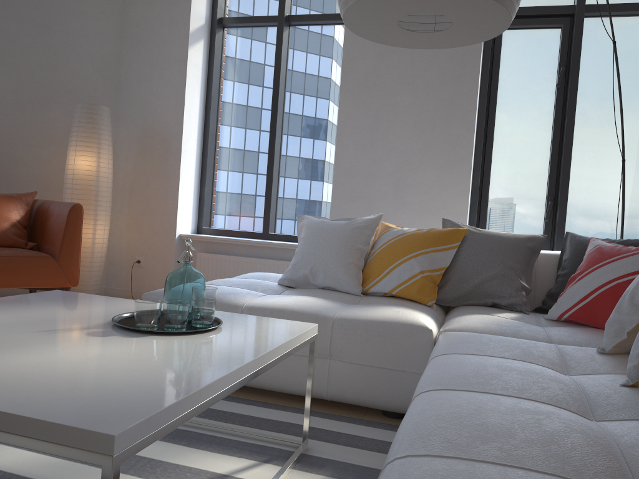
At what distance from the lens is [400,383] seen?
86.1 inches

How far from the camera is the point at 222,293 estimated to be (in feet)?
8.39

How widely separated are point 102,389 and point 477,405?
76 cm

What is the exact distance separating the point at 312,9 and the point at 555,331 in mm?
3535

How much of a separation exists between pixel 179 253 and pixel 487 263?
275 centimetres

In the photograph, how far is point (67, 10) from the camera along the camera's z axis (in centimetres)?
448

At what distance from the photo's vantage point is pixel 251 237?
4.73 metres

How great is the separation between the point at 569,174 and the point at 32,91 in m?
4.17

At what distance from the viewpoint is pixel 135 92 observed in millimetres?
4645

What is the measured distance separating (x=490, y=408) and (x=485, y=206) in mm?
3284

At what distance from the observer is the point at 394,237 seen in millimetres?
2921

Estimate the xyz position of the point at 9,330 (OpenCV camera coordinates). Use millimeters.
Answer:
(-827, 242, 1475)

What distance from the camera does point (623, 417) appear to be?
1.24 meters

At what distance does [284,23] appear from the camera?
4638 millimetres

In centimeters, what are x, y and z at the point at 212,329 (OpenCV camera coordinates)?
(-32, 27, 168)

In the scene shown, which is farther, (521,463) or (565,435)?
(565,435)

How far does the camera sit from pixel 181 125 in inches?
178

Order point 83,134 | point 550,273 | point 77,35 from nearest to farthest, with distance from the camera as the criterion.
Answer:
point 550,273, point 83,134, point 77,35

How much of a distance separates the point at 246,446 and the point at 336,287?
1150 millimetres

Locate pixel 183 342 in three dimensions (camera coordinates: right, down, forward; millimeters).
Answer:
(-364, 277, 1482)

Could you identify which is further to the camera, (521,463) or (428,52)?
(428,52)

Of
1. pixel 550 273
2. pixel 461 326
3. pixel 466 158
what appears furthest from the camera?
pixel 466 158

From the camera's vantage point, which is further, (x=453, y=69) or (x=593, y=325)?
(x=453, y=69)
